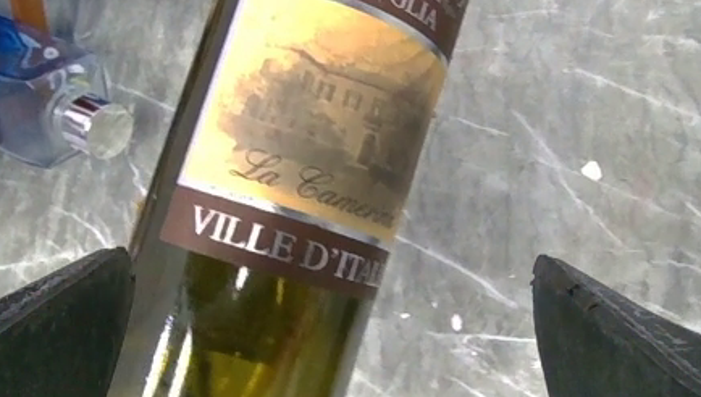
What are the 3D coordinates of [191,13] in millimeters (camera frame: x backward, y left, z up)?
(-495, 113, 132)

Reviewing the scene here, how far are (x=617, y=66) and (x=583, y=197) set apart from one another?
0.07m

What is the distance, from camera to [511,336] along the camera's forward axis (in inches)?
14.10

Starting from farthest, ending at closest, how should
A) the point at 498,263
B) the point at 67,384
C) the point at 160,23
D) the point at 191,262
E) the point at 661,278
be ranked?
the point at 160,23, the point at 498,263, the point at 661,278, the point at 191,262, the point at 67,384

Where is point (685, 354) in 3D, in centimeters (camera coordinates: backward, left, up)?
(-9.1, -4.4, -2.1)

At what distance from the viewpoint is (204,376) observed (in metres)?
0.17

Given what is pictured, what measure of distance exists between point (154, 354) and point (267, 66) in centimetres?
7.8

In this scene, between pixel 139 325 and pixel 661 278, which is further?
pixel 661 278

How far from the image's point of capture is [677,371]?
0.09 metres

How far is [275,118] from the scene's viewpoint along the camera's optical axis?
0.588 feet

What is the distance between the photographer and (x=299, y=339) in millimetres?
180

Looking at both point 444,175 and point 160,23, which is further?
point 160,23

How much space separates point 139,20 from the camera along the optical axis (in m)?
0.51

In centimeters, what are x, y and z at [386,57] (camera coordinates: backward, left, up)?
(-18.5, -1.0, 3.8)

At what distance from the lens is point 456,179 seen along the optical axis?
390 millimetres

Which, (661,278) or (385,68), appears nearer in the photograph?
(385,68)

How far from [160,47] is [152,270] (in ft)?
1.15

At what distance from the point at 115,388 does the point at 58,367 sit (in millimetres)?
68

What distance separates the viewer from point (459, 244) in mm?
380

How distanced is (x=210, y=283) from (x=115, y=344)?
3.7 centimetres

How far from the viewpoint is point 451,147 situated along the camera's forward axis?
39.5 cm

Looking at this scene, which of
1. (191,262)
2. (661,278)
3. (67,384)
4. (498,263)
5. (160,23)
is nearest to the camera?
(67,384)
